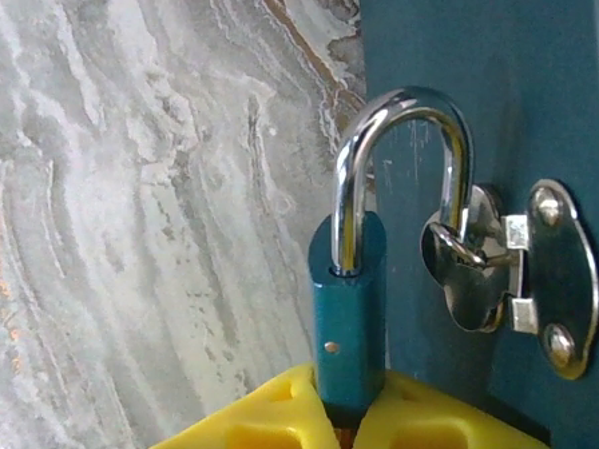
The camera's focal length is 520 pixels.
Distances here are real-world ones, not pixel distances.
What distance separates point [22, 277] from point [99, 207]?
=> 2.0 cm.
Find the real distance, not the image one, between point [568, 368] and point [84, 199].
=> 9.6 cm.
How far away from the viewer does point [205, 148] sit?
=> 11.7 cm.
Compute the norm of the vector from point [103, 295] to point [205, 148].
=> 3.8 cm.
